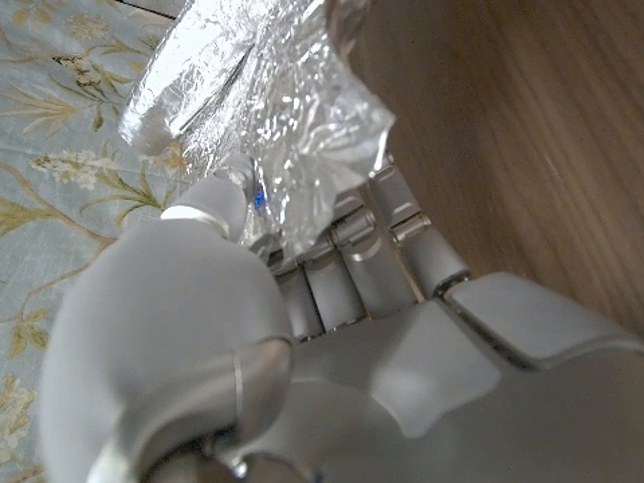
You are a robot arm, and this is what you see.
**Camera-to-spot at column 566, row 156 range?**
17.2 centimetres.

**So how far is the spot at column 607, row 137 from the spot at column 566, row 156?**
1.7 centimetres.

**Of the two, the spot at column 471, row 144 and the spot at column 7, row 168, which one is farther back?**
The spot at column 7, row 168.

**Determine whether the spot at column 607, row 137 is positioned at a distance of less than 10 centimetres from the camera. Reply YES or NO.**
NO.

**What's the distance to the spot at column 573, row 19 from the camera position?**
17.5 centimetres.

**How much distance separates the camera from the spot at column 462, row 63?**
23.7 centimetres.

